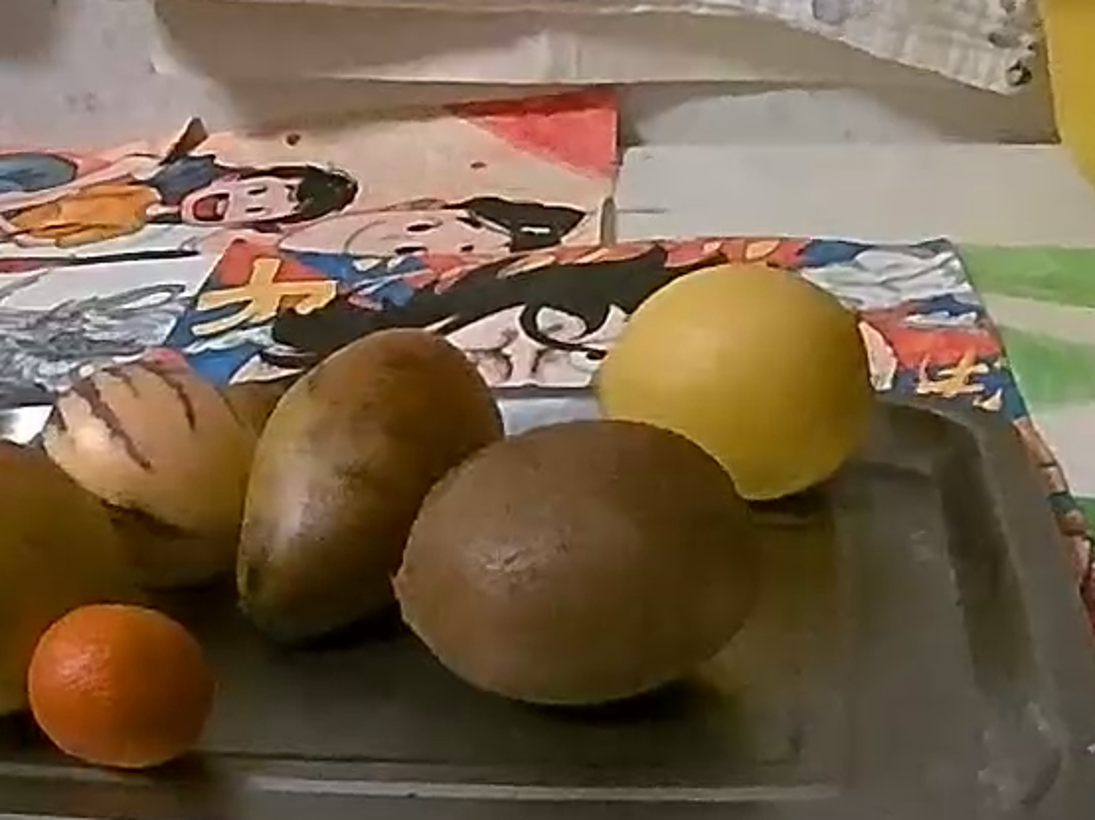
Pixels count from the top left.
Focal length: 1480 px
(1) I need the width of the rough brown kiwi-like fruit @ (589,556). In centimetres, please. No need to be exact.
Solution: 6 cm
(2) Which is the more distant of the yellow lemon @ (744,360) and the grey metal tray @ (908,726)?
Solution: the yellow lemon
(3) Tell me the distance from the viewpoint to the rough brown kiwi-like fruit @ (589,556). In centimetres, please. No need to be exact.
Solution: 25 cm
